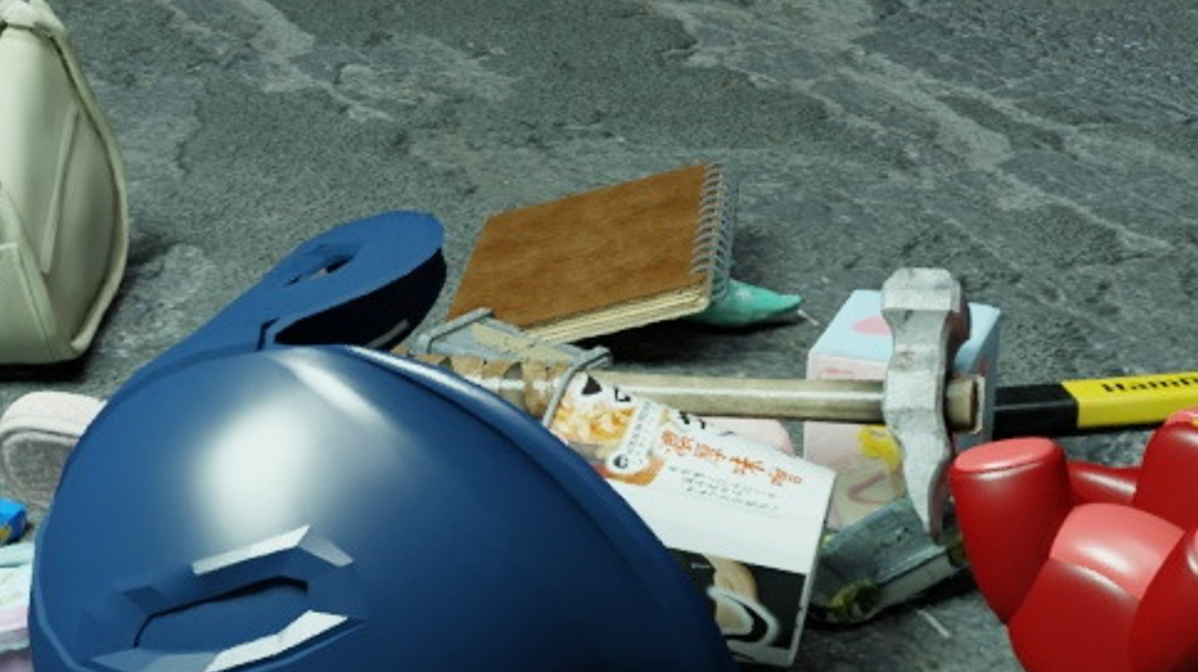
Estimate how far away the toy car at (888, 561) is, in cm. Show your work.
Edges: (811, 610), (960, 535)
Real span ≈ 7.7 cm
Apparent span = √((960 - 811)² + (610 - 535)²) = 167 px
Focal length ≈ 2280 px
Distance from the camera = focal length × real span / apparent span = 2280 × 7.7 / 167 = 105.1 cm
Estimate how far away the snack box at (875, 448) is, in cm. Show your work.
Edges: (857, 289), (857, 521)
Real span ≈ 11.5 cm
Apparent span = 521 - 289 = 232 px
Distance from the camera = focal length × real span / apparent span = 2280 × 11.5 / 232 = 113.0 cm
